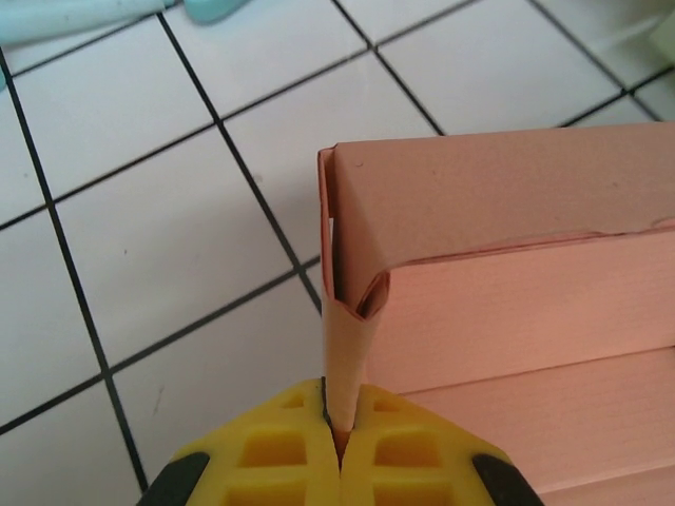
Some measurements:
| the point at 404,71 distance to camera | 0.24 m |
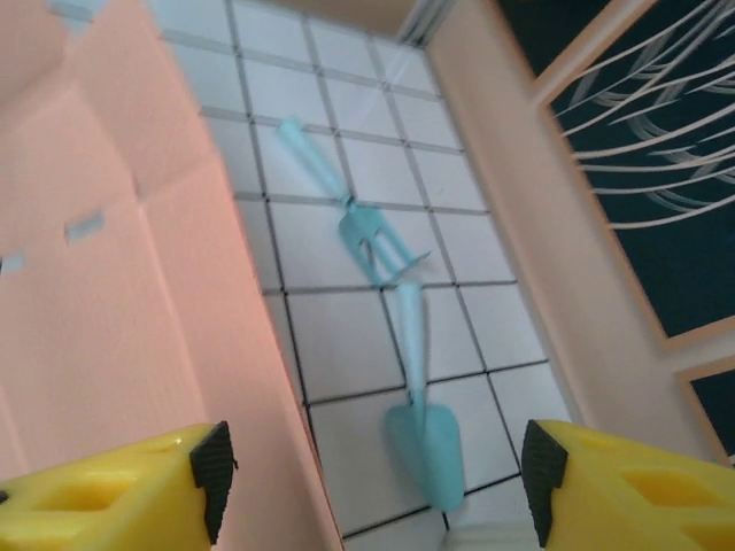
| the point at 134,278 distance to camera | 0.13 m |
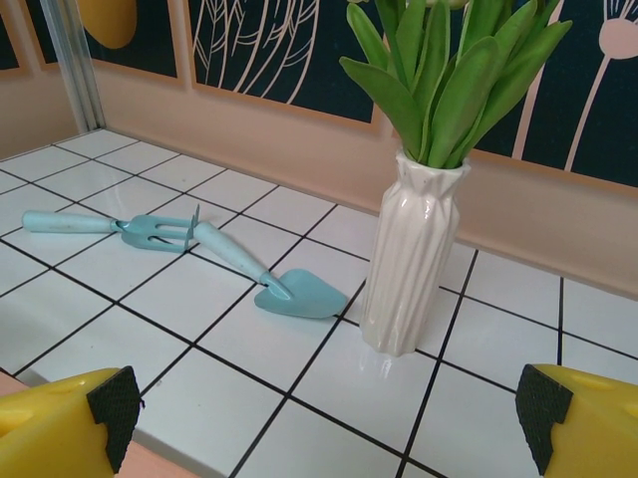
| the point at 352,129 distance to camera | 0.55 m |
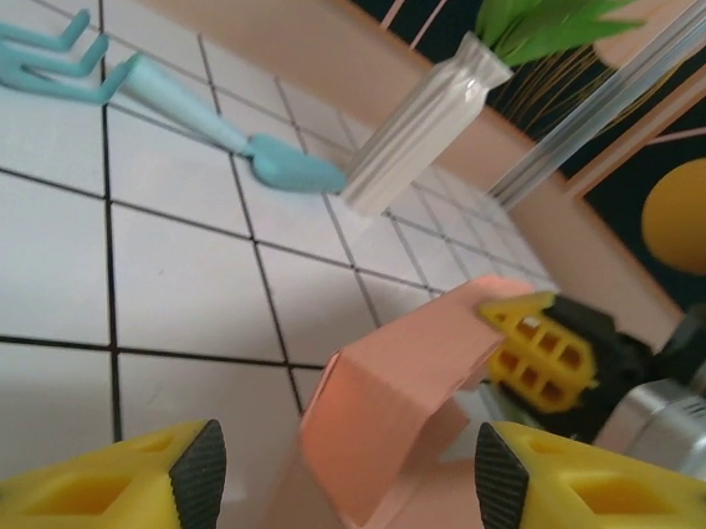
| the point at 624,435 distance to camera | 0.15 m |
